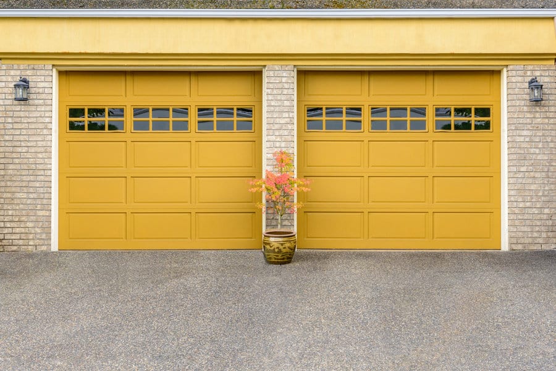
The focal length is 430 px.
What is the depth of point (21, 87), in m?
6.227
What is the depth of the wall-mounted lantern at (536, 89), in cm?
623.0
